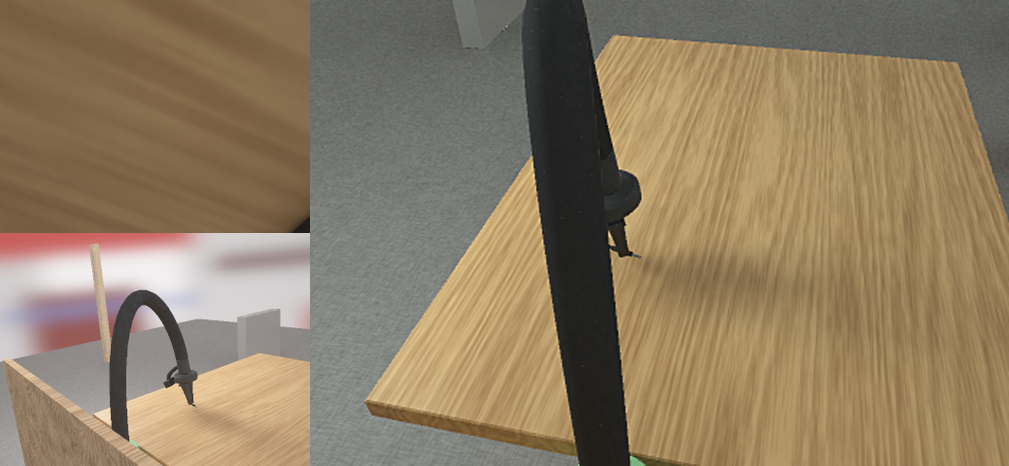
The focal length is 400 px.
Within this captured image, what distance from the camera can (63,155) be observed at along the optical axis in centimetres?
8.8

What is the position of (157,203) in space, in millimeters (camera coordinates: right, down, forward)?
(1, 20, 91)

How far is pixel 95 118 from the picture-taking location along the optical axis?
0.08 meters

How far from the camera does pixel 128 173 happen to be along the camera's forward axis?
88 millimetres

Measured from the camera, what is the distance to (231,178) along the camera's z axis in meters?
0.09

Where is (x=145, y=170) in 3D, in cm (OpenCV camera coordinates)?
(-0.2, 1.2, 8.8)

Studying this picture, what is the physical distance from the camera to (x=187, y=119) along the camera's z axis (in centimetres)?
8.2

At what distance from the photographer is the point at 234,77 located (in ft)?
0.26

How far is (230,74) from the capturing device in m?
0.08

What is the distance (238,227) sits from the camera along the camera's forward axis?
92 millimetres

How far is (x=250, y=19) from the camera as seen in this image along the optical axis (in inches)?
2.88
